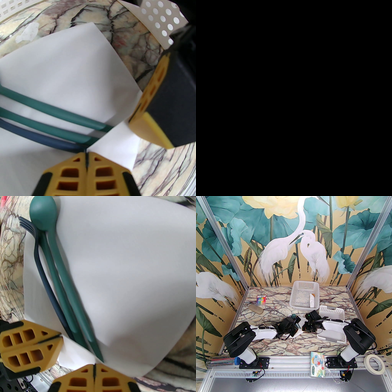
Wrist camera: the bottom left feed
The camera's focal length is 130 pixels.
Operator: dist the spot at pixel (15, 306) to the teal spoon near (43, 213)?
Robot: 8.8 inches.
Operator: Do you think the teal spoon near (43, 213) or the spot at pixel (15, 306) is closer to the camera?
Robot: The teal spoon near (43, 213).
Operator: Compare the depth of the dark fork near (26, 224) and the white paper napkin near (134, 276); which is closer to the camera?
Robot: The white paper napkin.
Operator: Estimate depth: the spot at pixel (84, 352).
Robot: 4.0 inches.
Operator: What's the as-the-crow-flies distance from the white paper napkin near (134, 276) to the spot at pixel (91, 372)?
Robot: 2.6 inches.
